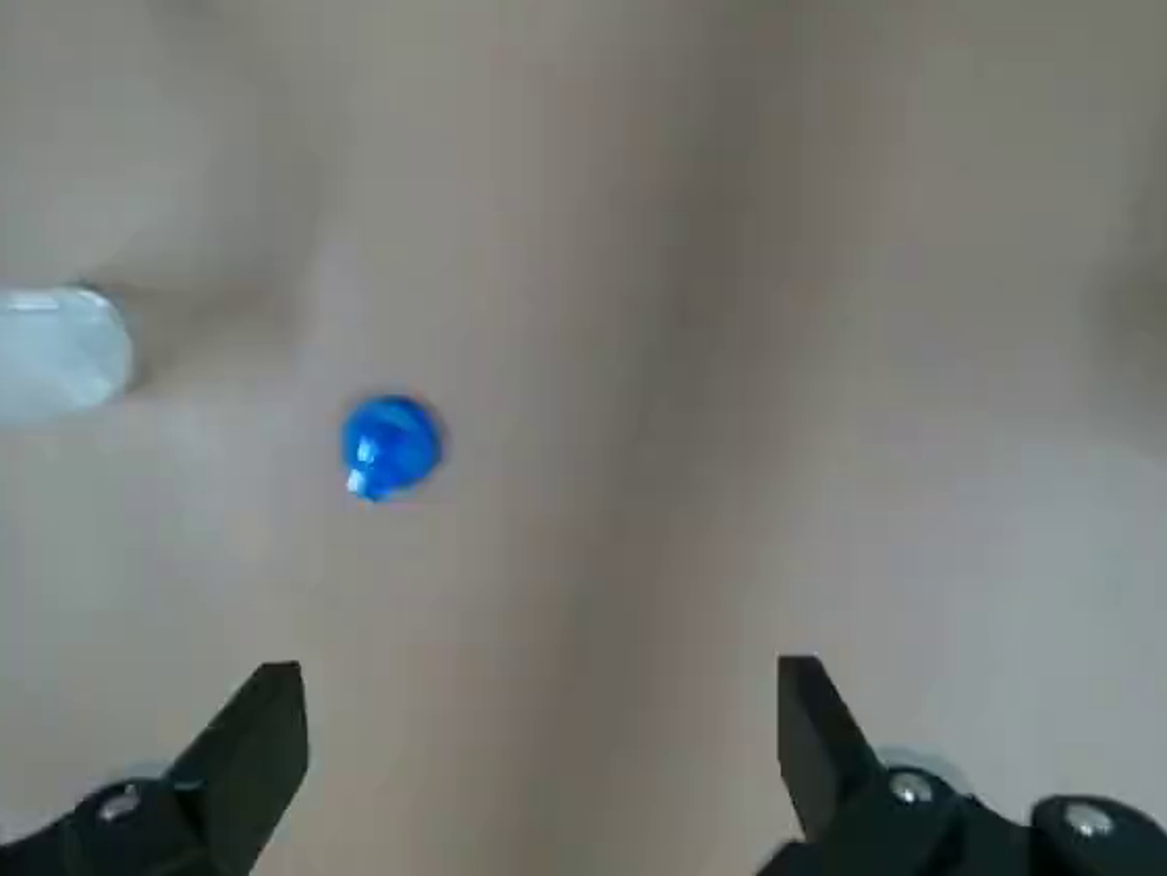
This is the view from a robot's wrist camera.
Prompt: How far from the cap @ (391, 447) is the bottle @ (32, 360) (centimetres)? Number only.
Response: 22.0

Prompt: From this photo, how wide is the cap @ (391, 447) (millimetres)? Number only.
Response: 67

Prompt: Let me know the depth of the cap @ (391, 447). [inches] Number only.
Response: 21.2

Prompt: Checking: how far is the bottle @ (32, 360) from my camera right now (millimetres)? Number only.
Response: 484

